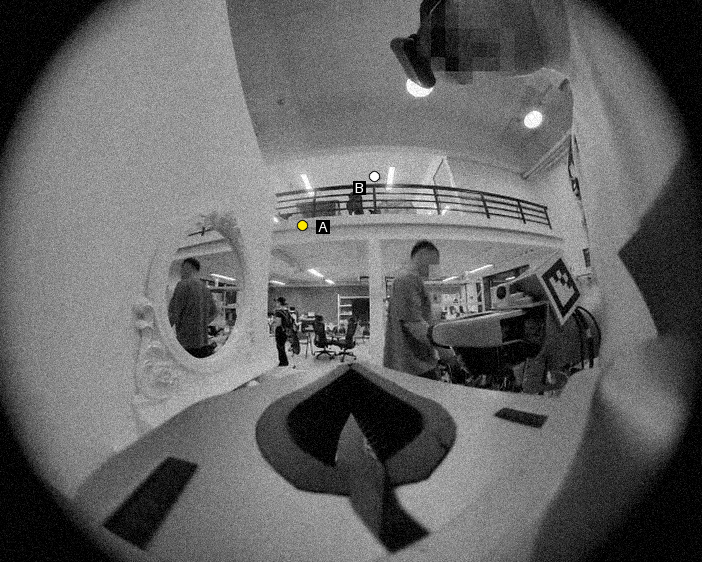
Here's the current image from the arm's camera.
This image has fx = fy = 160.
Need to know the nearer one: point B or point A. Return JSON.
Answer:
{"result": "point A"}
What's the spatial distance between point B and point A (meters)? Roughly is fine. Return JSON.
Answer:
{"result_m": 3.0}
